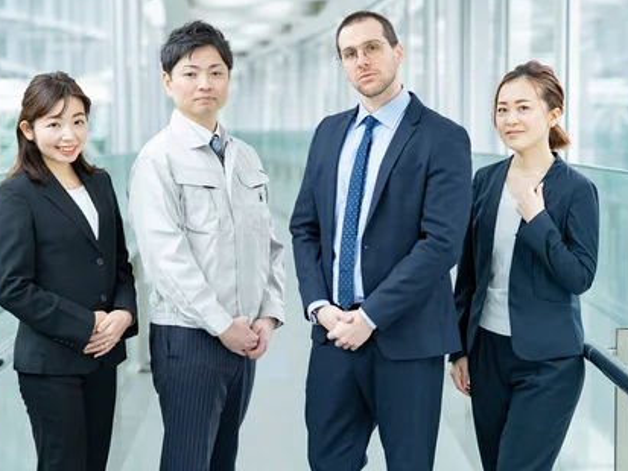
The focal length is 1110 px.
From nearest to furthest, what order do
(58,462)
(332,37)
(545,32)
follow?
1. (58,462)
2. (545,32)
3. (332,37)

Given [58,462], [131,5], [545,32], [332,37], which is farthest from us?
[332,37]

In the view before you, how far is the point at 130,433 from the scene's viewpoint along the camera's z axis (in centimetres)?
588

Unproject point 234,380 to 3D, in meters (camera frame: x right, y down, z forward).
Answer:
(-0.21, 0.38, 2.95)

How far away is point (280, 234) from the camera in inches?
607

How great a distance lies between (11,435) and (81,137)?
4.04ft

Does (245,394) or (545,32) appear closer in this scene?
(245,394)

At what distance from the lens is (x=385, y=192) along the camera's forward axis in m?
2.88

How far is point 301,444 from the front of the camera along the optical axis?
5688mm

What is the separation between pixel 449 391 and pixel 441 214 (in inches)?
160

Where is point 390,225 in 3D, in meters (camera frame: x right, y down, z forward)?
(0.20, -0.03, 2.87)

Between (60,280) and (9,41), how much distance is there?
4701mm

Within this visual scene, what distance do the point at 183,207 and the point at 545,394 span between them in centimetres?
104

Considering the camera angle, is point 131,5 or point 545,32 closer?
point 545,32

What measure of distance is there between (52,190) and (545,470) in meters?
1.45

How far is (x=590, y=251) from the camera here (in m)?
2.82

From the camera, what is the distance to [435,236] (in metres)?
2.80

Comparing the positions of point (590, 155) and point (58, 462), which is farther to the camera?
point (590, 155)

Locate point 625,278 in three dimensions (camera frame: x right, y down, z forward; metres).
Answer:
(0.95, 0.13, 3.44)

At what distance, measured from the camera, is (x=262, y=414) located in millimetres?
6287

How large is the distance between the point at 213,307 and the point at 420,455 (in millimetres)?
674

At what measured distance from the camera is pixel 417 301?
2841 millimetres

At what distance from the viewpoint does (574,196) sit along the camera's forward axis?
2.83 m
